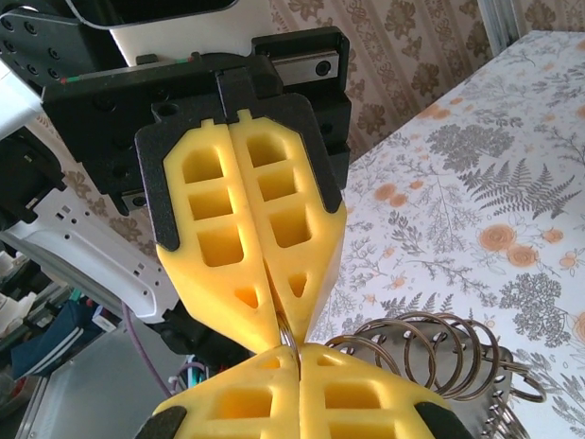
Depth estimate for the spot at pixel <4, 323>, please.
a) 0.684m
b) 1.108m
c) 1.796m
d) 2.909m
b
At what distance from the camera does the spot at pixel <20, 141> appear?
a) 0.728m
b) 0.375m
b
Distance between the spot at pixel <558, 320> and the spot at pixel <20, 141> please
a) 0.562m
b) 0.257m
a
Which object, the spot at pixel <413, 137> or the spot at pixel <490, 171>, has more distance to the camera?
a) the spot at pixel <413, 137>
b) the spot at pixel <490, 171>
a
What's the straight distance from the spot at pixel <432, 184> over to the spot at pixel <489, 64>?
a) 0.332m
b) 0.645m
a
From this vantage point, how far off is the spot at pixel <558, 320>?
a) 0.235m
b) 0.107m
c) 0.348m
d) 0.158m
c
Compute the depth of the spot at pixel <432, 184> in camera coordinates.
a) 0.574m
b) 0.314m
a
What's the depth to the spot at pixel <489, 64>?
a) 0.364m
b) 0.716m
b
